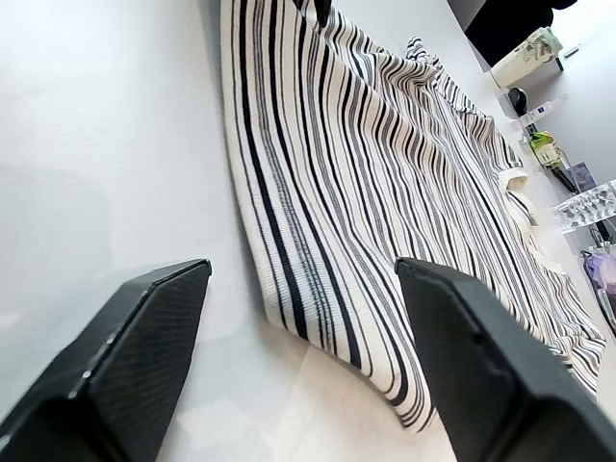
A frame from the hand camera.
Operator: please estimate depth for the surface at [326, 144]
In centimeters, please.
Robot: 17.8
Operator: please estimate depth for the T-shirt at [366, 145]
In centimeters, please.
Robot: 20.8
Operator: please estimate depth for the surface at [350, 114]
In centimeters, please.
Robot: 20.4
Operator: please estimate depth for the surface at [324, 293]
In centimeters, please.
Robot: 12.1
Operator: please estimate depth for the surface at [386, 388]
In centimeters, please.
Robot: 12.5
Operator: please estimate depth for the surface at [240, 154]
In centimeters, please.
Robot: 13.6
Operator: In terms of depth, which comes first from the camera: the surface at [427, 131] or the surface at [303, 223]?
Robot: surface at [303, 223]
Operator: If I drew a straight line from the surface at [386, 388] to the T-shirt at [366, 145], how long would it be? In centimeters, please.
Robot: 15.7
